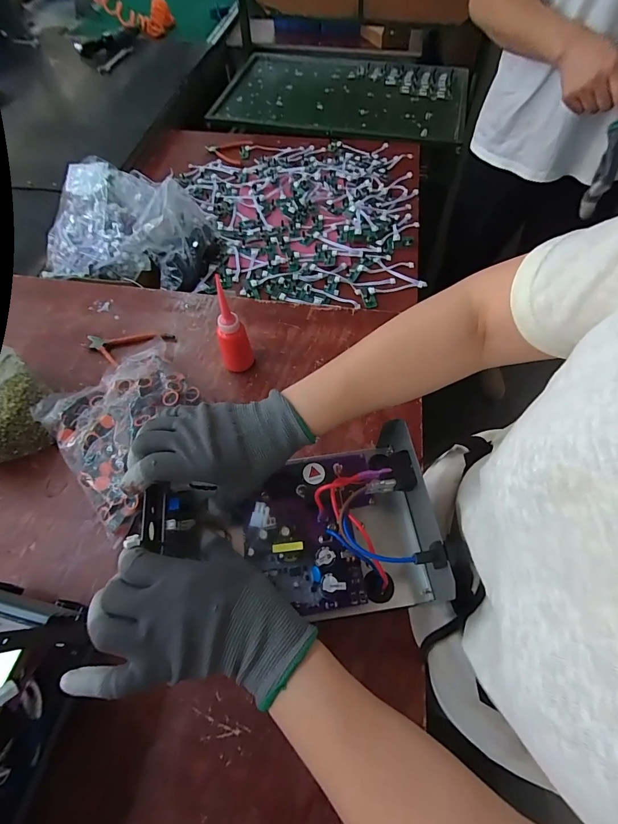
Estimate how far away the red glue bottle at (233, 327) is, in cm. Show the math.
Edge pixels: (215, 274), (243, 372)
Physical size ≈ 15.2 cm
Size in pixels = √((243 - 215)² + (372 - 274)²) = 102 px
Focal length ≈ 370 px
Distance from the camera = focal length · physical size / size in pixels = 370 · 15.2 / 102 = 55.1 cm
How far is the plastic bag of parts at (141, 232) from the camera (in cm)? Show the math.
Edge pixels: (56, 214), (218, 239)
Physical size ≈ 36.2 cm
Size in pixels = √((218 - 56)² + (239 - 214)²) = 164 px
Distance from the camera = focal length · physical size / size in pixels = 370 · 36.2 / 164 = 81.7 cm
